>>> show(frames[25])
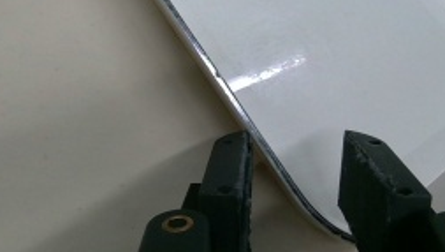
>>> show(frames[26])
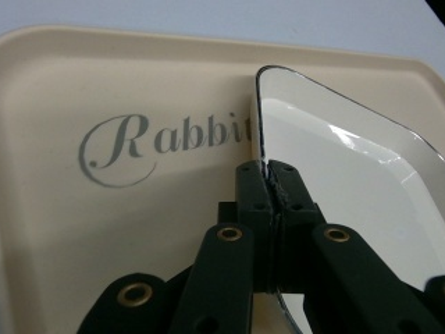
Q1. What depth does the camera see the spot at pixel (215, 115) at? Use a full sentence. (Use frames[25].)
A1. From the lens, the spot at pixel (215, 115) is about 13.1 cm away.

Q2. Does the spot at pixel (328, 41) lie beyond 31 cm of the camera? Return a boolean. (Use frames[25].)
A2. False

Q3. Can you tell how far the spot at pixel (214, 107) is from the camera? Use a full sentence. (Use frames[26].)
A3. The camera is separated from the spot at pixel (214, 107) by 16.4 cm.

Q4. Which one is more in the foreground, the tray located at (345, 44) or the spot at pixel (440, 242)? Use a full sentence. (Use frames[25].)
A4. Depth-wise, of the tray located at (345, 44) and the spot at pixel (440, 242), the nearer is the spot at pixel (440, 242).

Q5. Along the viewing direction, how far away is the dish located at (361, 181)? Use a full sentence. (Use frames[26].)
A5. The camera's distance to the dish located at (361, 181) comes out to 18.8 cm.

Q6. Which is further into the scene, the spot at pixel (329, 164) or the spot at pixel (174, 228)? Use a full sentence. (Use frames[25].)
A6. Looking at the spot at pixel (329, 164) and the spot at pixel (174, 228), the one further back is the spot at pixel (329, 164).

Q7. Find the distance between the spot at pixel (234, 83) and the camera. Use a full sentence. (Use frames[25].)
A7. The distance between the lens and the spot at pixel (234, 83) is 13.8 cm.

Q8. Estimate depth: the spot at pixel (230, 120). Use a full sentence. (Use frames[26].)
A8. Relative to the camera, the spot at pixel (230, 120) sits at a depth of 16.5 cm.

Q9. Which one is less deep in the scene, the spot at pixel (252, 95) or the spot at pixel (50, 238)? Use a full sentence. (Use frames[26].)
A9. Between the spot at pixel (252, 95) and the spot at pixel (50, 238), the one that comes first in depth is the spot at pixel (50, 238).

